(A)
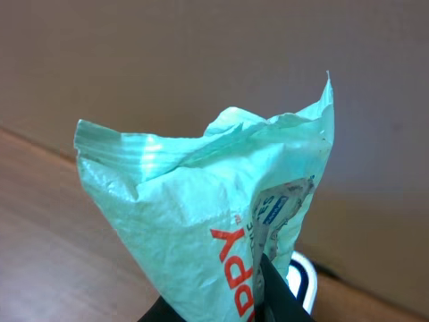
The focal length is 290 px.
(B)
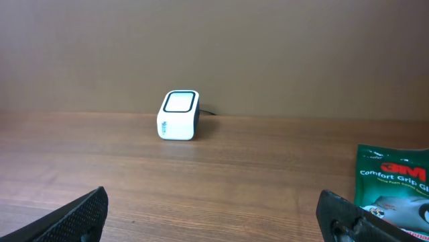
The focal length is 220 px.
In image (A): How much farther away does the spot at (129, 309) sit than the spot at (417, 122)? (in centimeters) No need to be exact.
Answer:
About 12 cm further away.
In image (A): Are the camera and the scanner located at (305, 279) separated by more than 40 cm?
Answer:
No
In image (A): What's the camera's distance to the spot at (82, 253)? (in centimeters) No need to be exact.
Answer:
That's 33 cm.
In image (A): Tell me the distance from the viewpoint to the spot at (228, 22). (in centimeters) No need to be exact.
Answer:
Depth: 20 cm.
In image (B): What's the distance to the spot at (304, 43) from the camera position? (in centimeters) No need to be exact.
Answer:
Its depth is about 53 cm.
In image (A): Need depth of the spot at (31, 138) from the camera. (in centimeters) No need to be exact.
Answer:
Somewhere near 46 cm.
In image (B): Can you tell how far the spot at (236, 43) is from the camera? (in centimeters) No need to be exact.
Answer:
56 cm, roughly.
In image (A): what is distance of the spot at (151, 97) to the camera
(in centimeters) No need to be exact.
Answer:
Depth: 28 cm.
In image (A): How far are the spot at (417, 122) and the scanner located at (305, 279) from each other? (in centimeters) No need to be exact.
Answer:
Roughly 15 cm in a straight line.
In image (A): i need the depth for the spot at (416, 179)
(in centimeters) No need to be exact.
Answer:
Somewhere near 20 cm.
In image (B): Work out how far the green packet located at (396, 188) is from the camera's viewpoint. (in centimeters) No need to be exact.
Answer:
About 33 cm.
